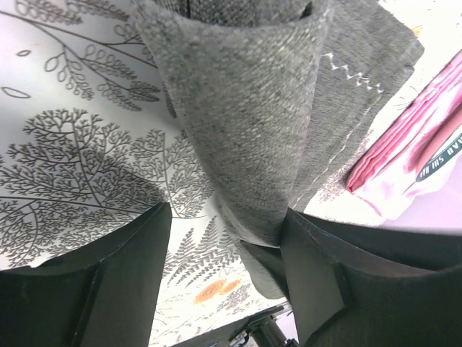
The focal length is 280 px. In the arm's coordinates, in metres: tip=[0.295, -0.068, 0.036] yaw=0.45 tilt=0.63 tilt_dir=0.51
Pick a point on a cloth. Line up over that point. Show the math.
Cloth: at (384, 183)
Going straight down, the gripper lands at: (201, 185)
Gap right in the picture ≈ 0.290 m
Gap up in the picture ≈ -0.188 m
Picture right, in the arm's axes = (cos(yaw), sin(yaw)) = (cos(0.45), sin(0.45)) = (0.900, 0.435)
Picture up, in the arm's axes = (-sin(yaw), cos(yaw)) = (-0.435, 0.900)
Move = gap right · picture right + gap up · picture up = 0.290 · (0.900, 0.435) + (-0.188) · (-0.435, 0.900) = (0.343, -0.043) m
New position = tip + move = (0.295, -0.068) + (0.343, -0.043) = (0.638, -0.111) m
Distance to move = √(0.343² + (-0.043)²) = 0.346 m
Lined up to begin with (within 0.02 m)? 0.346 ≥ 0.02, so no
